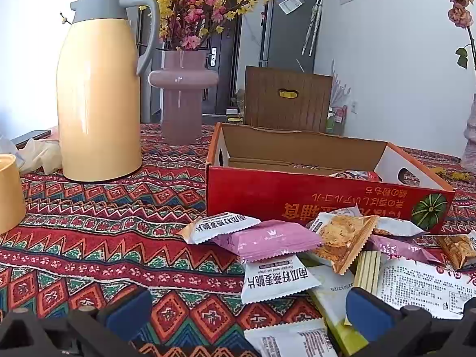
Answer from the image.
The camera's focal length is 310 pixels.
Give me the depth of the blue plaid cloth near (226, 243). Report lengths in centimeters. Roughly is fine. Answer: The camera can't see the blue plaid cloth from here.
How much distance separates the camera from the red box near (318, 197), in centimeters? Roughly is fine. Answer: 33 cm or so.
